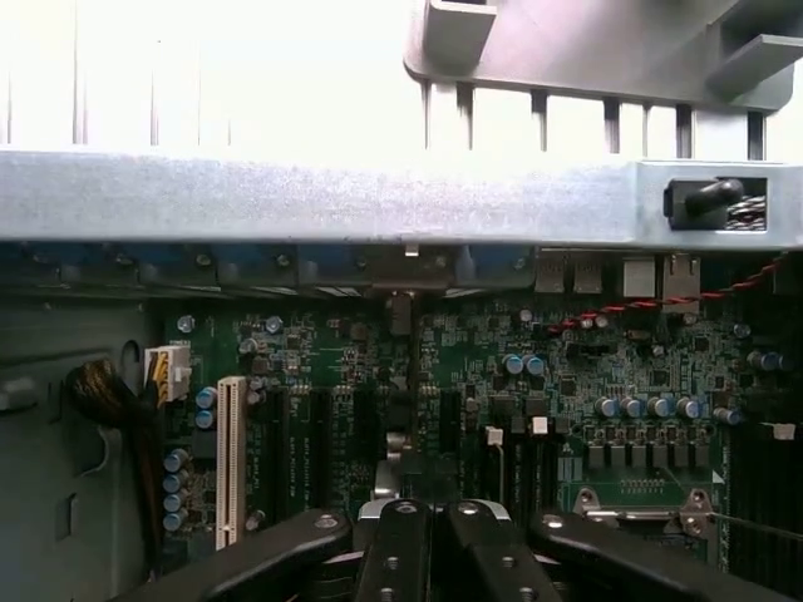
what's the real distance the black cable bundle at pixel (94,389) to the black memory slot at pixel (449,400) 5.6 inches
